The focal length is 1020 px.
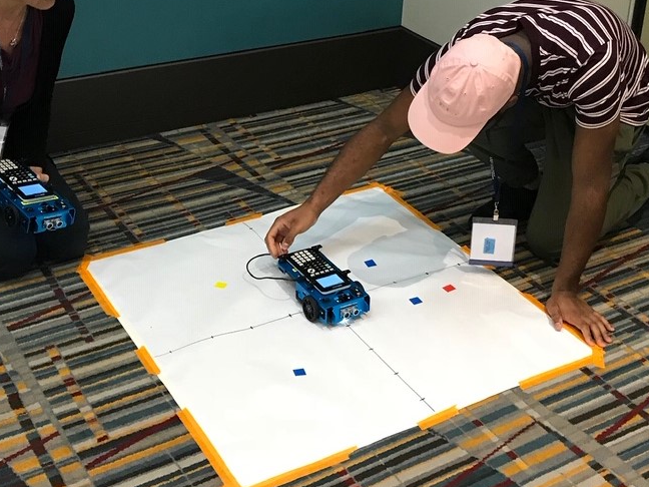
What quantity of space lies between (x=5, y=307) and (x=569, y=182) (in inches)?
56.8

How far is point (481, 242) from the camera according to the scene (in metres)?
2.53

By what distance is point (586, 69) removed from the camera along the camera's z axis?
219 centimetres

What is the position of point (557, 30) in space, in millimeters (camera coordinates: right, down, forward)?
(506, -462, 2201)

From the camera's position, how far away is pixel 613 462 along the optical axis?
6.82ft

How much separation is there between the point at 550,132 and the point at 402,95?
477 millimetres

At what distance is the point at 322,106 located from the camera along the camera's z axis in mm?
3533

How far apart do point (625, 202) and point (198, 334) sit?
120 cm

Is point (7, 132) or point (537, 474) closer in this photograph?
point (537, 474)

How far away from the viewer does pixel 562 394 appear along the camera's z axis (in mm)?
2249

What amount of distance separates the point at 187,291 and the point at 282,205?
51 cm

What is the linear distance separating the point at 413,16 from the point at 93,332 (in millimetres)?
1758

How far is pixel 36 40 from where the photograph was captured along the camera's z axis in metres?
2.51

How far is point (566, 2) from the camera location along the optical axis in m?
2.29

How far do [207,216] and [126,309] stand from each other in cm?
49

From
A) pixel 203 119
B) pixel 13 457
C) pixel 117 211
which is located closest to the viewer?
pixel 13 457

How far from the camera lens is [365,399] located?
218cm

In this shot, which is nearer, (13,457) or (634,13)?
(13,457)

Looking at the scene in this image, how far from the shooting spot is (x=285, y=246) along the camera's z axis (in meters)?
2.45

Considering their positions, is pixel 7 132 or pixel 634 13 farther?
pixel 634 13

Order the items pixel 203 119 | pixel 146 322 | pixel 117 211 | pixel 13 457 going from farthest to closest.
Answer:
pixel 203 119, pixel 117 211, pixel 146 322, pixel 13 457

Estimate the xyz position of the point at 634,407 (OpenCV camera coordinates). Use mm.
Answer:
(664, 350, 2222)

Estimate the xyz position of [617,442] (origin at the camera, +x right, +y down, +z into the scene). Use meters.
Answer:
(0.60, 0.41, 2.13)
